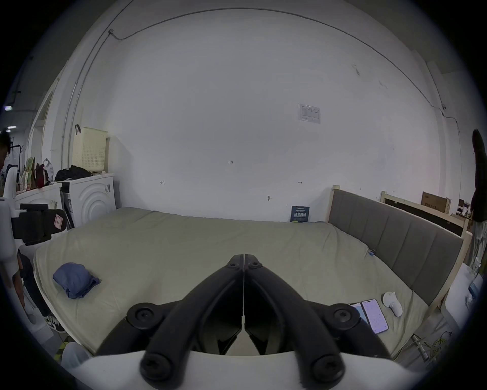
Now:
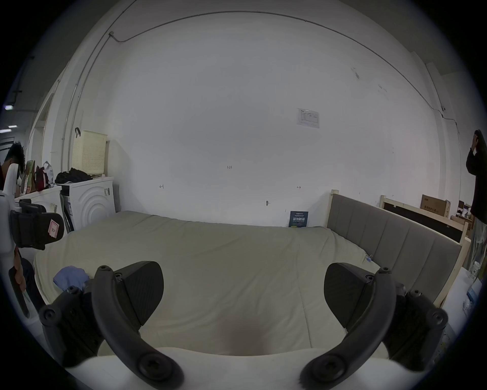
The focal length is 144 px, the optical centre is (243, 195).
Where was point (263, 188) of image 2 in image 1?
[264, 183]
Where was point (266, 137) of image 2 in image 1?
[267, 132]
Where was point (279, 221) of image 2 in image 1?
[280, 216]
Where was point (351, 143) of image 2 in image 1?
[352, 138]
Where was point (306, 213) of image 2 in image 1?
[307, 208]
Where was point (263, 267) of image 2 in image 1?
[266, 262]
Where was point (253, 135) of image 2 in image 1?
[254, 130]
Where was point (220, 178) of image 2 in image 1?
[221, 174]
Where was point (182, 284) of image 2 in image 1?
[185, 278]
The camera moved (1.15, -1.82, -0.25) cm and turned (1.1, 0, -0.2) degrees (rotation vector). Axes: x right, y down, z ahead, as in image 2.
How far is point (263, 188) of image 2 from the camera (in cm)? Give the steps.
Same point in image 1: (264, 183)
Lens distortion: small
With the camera's turn undone = (264, 183) rotated by (-1.1, 0, 0.2) degrees = (264, 186)
Shift in y = 186 − 188 = -2 px, too small to triangulate
Depth ≈ 121.9 cm
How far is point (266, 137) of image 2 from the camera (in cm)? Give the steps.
Same point in image 1: (267, 132)
Lens distortion: small
With the camera's turn undone = (267, 132) rotated by (-1.1, 0, 0.2) degrees = (267, 135)
Shift in y = 135 − 137 = -2 px, too small to triangulate
Depth ≈ 114.5 cm
